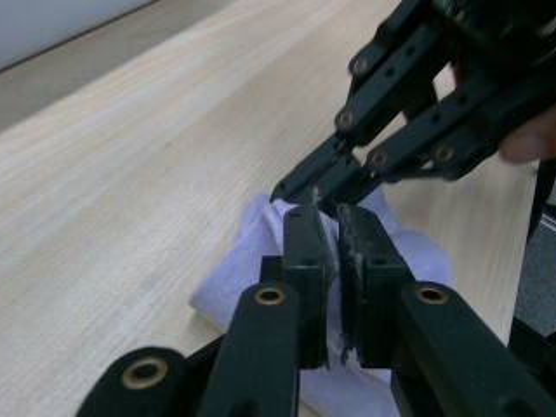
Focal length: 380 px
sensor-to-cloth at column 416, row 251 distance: 15.8 centimeters
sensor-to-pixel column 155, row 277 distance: 15.2 centimeters
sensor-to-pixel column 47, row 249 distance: 14.8 centimeters
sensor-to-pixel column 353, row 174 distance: 13.8 centimeters
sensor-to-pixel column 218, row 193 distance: 18.1 centimeters
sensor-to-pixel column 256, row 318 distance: 6.3 centimeters
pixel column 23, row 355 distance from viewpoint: 12.8 centimeters
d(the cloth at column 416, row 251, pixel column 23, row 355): 14.9 centimeters
